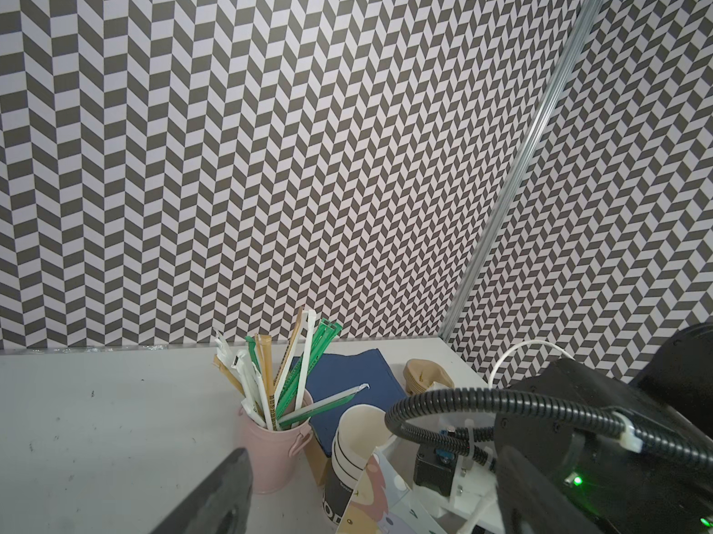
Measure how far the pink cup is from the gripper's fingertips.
14.0 inches
